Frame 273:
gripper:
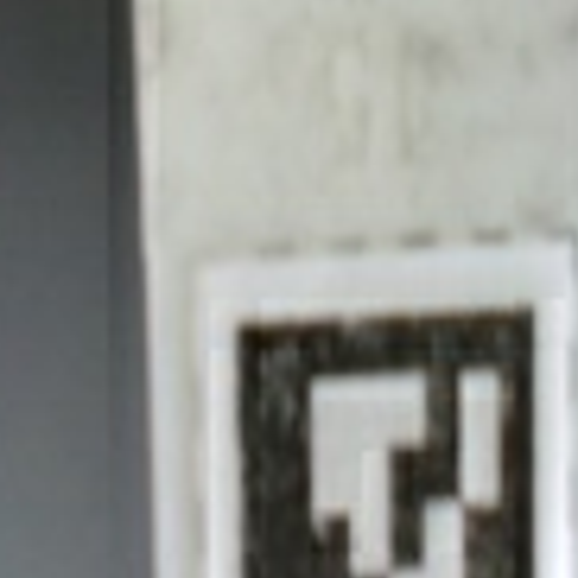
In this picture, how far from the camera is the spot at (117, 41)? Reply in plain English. 11.6 centimeters or so.
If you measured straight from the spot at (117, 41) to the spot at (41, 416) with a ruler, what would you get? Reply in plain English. Roughly 3.0 centimeters.
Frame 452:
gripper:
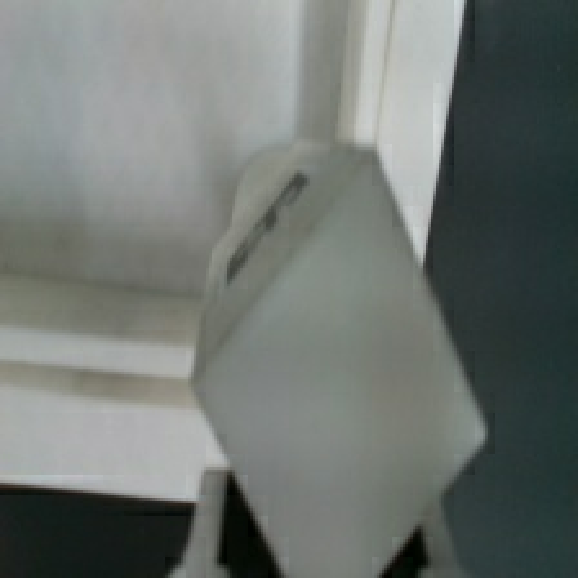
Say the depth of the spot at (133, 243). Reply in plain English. Somewhere near 14.9 centimeters.
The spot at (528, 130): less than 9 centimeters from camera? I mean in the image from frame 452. no
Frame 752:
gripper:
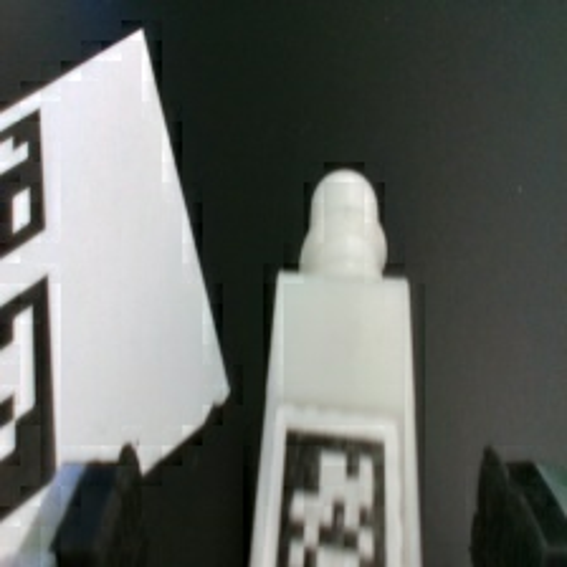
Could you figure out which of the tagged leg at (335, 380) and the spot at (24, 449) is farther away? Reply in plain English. The spot at (24, 449), I'd say.
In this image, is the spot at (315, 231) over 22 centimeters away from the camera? no
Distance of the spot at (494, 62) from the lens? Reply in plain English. 16.4 centimeters, roughly.
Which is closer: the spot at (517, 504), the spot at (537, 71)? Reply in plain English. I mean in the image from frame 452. The spot at (537, 71) is closer.
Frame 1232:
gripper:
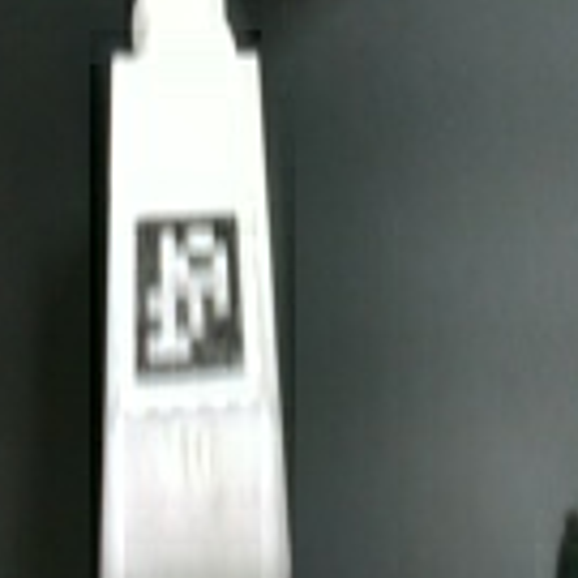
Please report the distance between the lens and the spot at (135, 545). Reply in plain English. I'd estimate 11.0 centimeters.
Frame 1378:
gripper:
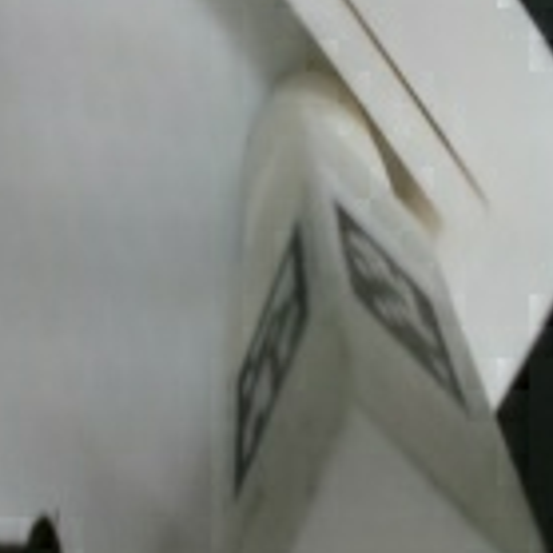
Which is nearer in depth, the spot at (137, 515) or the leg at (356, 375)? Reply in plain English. The leg at (356, 375) is closer.
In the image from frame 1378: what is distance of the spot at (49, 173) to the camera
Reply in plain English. Around 15.9 centimeters.
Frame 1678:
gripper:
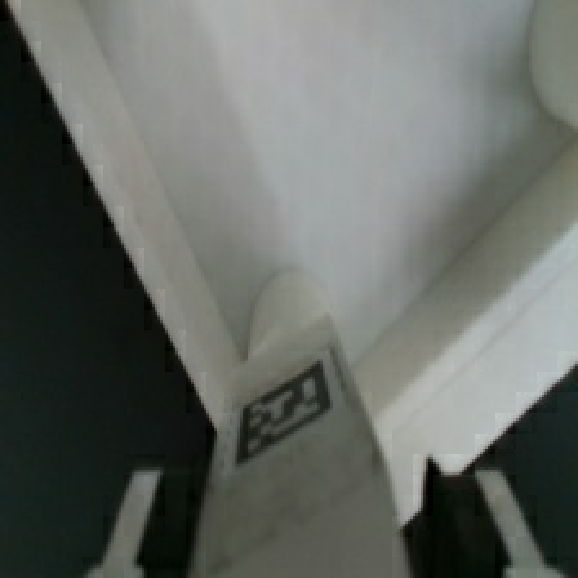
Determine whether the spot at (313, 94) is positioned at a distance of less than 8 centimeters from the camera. no
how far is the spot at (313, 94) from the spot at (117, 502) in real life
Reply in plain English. I get 12.9 centimeters.
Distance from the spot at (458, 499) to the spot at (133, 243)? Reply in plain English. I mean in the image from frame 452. 15.6 centimeters or so.
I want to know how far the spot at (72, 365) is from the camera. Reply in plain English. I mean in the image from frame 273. Approximately 12.6 centimeters.
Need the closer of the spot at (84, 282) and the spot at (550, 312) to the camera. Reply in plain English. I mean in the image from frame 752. I'd say the spot at (550, 312).
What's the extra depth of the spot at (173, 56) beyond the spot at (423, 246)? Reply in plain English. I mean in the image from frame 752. My estimate is 5.5 centimeters.
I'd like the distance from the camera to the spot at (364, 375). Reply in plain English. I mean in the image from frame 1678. That's 15.0 centimeters.
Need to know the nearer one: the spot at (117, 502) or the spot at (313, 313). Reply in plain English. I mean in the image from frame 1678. The spot at (313, 313), by the look of it.
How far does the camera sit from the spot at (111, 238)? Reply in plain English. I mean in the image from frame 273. Approximately 12.2 centimeters.
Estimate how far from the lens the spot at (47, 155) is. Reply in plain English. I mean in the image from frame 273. Approximately 11.9 centimeters.
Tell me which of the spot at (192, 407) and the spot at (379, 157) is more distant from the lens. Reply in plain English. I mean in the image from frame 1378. I think the spot at (192, 407).
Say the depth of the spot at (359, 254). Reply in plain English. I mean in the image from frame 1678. Roughly 15.0 centimeters.
